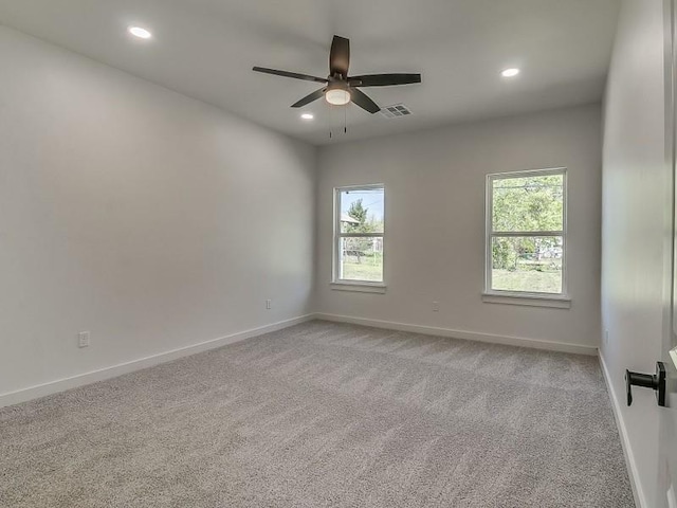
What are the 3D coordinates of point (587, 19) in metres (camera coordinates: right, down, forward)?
(1.78, -1.67, 2.59)

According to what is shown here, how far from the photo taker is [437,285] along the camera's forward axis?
4.98 m

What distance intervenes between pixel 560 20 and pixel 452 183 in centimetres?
238

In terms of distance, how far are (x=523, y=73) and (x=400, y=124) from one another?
1.71 metres

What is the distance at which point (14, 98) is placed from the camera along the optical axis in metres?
2.73

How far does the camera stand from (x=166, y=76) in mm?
3521

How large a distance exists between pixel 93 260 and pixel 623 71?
4.28 metres

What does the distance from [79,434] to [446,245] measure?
4.25m

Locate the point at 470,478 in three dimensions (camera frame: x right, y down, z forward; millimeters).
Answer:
(687, 1172, 1896)

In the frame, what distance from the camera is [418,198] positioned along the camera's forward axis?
202 inches

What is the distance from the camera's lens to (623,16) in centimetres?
235

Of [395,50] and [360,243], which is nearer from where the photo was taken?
[395,50]

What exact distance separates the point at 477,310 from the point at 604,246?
1.62m

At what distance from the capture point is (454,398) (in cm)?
291

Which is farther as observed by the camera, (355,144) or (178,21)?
(355,144)

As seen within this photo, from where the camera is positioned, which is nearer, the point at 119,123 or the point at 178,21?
the point at 178,21

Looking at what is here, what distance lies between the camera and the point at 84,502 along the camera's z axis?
171cm

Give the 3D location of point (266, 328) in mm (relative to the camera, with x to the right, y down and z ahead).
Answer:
(-998, 1028, 5012)

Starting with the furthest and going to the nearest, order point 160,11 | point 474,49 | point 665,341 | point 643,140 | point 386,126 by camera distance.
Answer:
point 386,126
point 474,49
point 160,11
point 643,140
point 665,341

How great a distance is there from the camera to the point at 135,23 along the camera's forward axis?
8.84ft

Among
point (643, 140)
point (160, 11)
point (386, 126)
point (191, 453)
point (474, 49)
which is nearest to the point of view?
point (643, 140)

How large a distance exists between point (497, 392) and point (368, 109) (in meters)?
2.66

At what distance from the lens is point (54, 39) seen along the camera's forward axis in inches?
113
